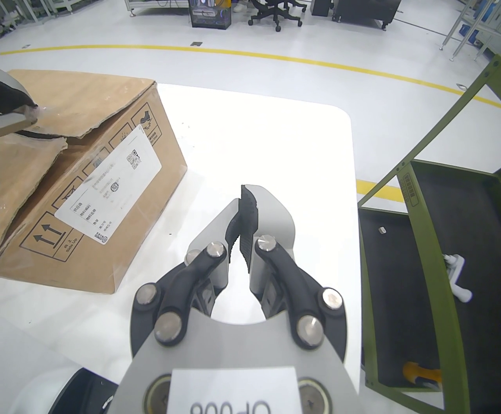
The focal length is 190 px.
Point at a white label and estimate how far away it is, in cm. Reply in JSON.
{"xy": [110, 184], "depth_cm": 20.1}
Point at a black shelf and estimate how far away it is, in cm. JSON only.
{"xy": [431, 243], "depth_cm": 43.5}
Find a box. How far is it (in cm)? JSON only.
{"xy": [98, 165], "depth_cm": 18.2}
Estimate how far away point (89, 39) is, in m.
2.18
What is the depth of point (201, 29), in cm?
218.9
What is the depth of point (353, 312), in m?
0.23
